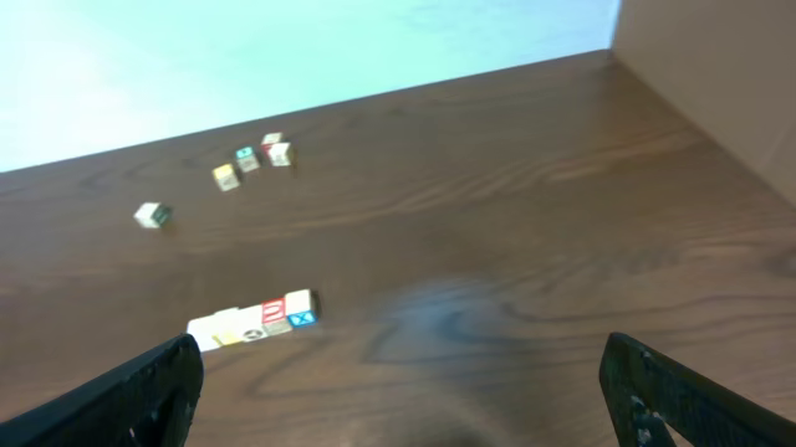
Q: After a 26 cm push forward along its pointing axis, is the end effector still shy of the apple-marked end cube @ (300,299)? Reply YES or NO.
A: YES.
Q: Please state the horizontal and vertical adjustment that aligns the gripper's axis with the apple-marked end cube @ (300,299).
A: Left 11.7 cm / down 21.9 cm.
